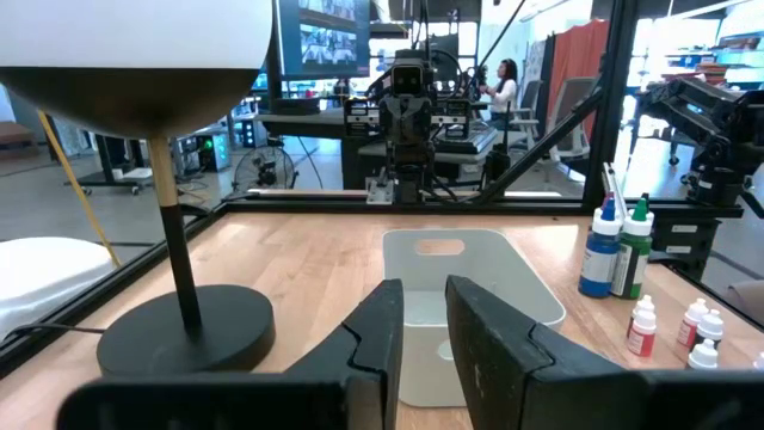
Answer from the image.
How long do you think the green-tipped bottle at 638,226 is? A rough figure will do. around 5 in
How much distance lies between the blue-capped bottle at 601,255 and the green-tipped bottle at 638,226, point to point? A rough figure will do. Around 2 in.
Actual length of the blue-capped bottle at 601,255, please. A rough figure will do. It's 5 in long.
